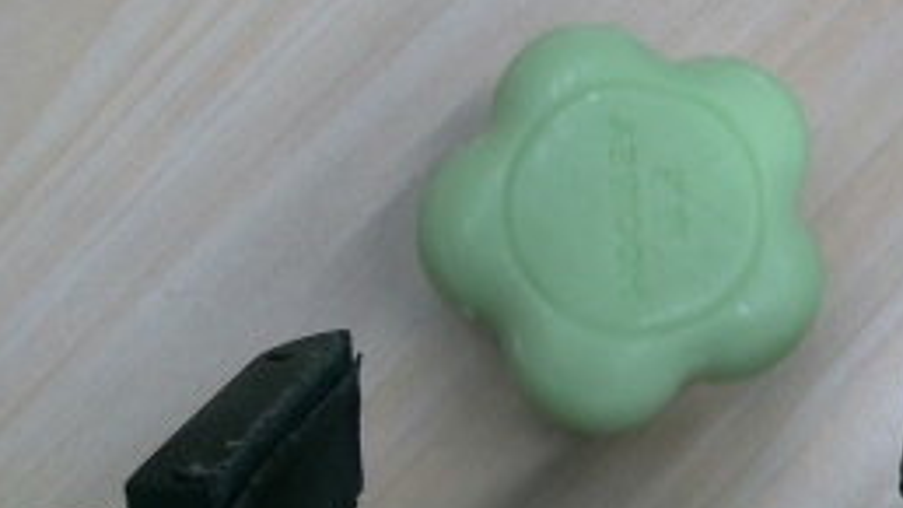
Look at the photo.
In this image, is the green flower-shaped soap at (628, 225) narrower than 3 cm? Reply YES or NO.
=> NO
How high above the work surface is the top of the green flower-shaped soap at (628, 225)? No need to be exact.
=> 3 cm
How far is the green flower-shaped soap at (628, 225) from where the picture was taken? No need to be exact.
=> 11 cm
